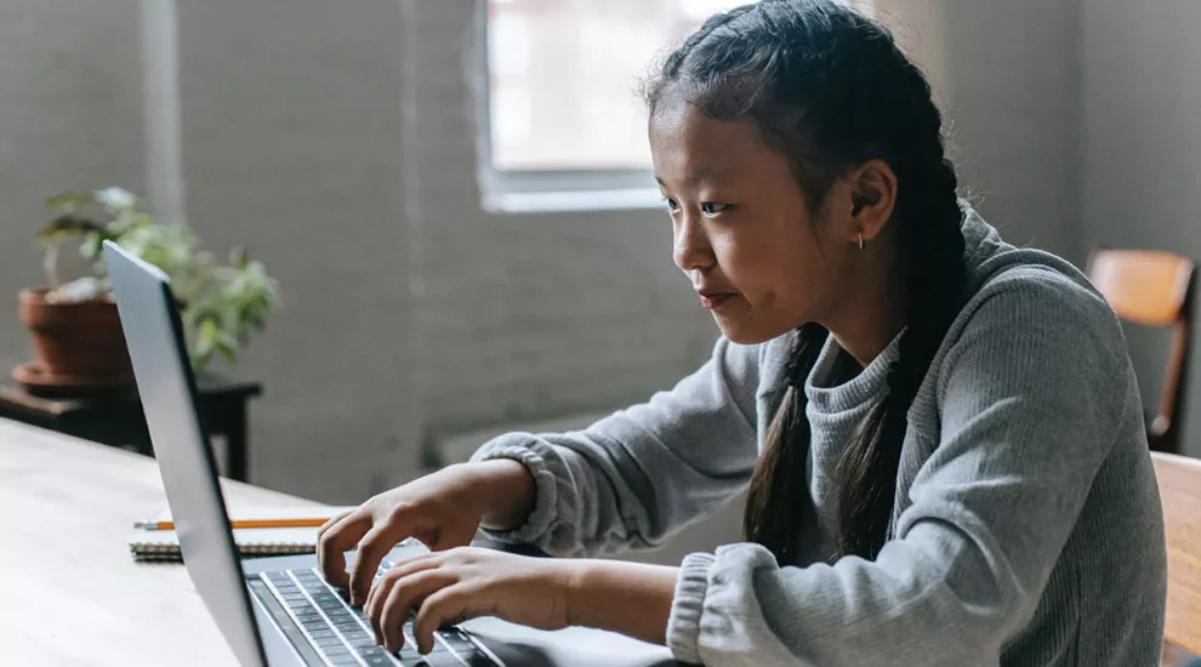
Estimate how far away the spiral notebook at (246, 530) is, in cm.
109.3
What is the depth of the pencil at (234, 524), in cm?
112.2
